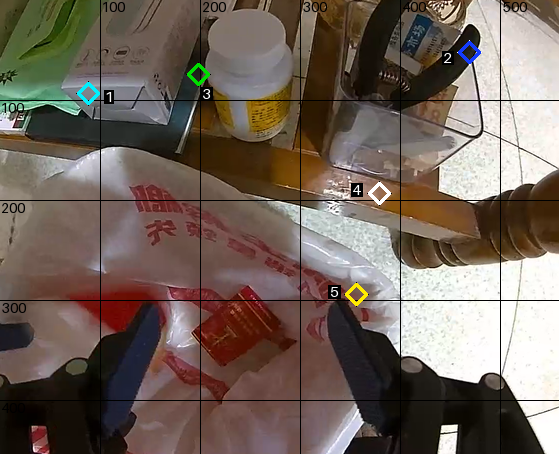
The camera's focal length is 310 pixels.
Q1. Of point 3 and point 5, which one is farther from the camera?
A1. point 3

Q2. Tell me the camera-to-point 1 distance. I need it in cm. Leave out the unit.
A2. 14.8

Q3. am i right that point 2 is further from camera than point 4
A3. no

